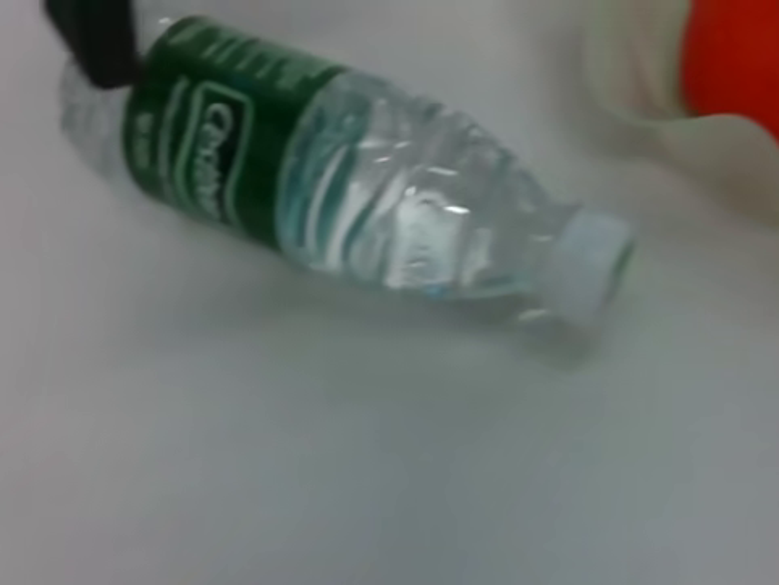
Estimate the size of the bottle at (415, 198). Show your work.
Physical span ≈ 17.4 cm
Endpoints: (65, 76), (620, 270)
Apparent span = sqrt((620 - 65)^2 + (270 - 76)^2) = 588 px
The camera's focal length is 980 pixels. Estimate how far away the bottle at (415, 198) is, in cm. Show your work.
Depth = focal length * physical span / apparent span = 980 * 17.4 / 588 = 29.0 cm
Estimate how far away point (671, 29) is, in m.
0.370
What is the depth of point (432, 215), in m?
0.277
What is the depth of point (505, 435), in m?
0.285
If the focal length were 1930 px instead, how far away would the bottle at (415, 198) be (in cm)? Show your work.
Depth = focal length * physical span / apparent span = 1930 * 17.4 / 588 = 57.1 cm
